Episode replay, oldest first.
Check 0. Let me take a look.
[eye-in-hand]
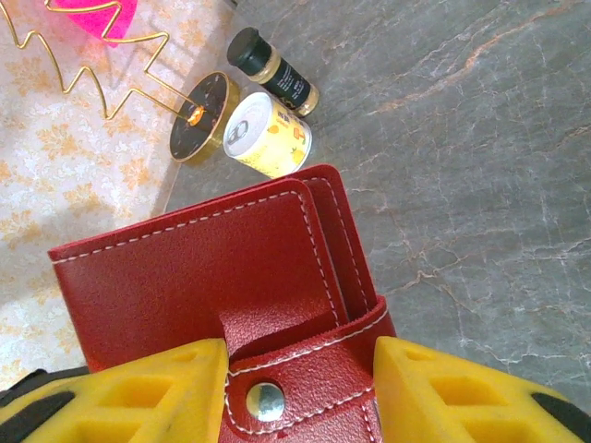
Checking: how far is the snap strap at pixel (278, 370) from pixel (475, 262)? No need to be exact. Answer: 198 millimeters
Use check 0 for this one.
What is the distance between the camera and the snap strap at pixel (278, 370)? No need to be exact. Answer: 88 millimeters
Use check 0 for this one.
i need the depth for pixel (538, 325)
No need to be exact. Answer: 208 millimeters
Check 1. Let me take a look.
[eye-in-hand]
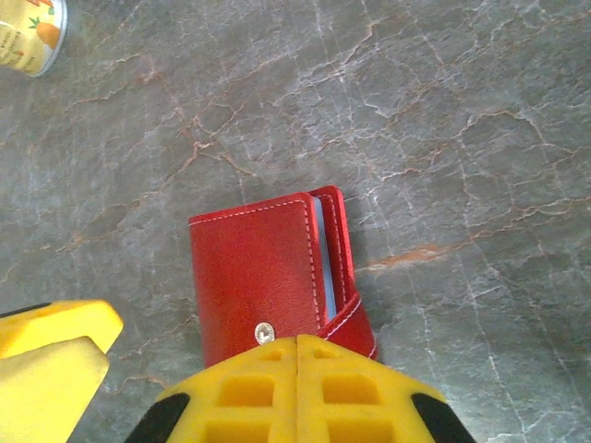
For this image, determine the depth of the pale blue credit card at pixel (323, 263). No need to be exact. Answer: 132 millimeters
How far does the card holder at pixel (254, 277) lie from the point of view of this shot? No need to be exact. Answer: 143 millimeters
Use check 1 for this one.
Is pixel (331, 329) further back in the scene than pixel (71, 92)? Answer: No
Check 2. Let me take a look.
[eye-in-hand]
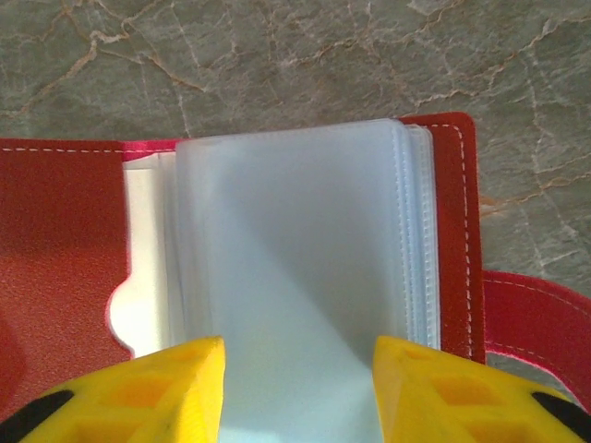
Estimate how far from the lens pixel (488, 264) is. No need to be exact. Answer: 96 millimeters
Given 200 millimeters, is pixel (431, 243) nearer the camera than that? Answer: Yes
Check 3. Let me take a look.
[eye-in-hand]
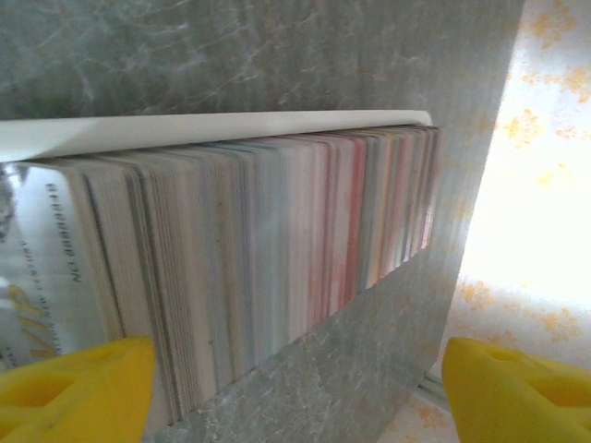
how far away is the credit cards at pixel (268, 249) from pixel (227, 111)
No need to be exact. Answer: 76 millimeters
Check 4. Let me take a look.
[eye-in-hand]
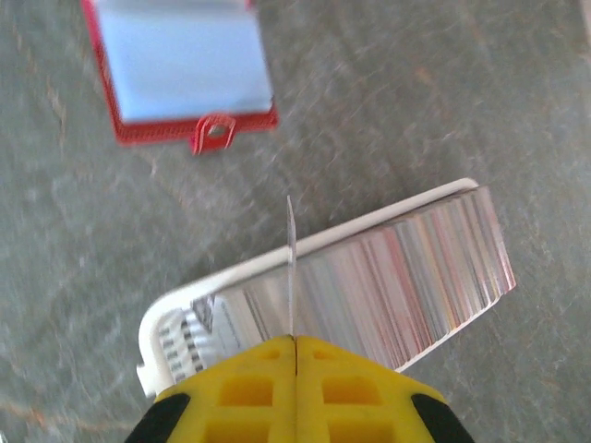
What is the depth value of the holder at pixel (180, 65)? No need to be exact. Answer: 219 millimeters
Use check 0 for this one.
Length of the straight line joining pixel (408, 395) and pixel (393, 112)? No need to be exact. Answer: 302 millimeters
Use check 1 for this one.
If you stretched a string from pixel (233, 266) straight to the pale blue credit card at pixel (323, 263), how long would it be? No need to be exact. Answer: 41 millimeters
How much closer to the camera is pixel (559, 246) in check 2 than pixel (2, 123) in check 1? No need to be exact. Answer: 230 millimeters
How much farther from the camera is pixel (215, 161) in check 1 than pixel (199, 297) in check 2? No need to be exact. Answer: 88 millimeters
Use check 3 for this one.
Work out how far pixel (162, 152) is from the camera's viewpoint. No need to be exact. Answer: 100 millimeters
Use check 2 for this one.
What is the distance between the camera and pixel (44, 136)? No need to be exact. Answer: 123 millimeters
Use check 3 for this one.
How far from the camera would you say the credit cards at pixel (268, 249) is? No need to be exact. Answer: 124 millimeters
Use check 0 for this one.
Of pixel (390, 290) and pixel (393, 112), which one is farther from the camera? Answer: Pixel (393, 112)
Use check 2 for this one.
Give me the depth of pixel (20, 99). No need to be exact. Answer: 125 millimeters
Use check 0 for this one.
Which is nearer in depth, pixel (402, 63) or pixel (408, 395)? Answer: Pixel (408, 395)
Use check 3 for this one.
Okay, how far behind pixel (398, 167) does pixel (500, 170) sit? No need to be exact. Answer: 379 millimeters
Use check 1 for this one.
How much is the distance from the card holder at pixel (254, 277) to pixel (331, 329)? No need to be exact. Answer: 42 millimeters
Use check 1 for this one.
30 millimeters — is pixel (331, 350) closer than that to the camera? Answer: No
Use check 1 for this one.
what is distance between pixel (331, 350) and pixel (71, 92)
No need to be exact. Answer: 285 millimeters
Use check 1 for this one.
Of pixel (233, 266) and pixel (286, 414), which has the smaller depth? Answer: Pixel (286, 414)
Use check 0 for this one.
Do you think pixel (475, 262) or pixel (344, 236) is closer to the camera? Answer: Pixel (344, 236)
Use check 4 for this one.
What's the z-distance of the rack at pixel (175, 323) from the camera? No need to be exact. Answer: 188 millimeters
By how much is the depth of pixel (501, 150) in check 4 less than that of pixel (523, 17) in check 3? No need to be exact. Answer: 129 millimeters
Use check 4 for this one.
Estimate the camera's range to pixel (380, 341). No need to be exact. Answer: 216 millimeters
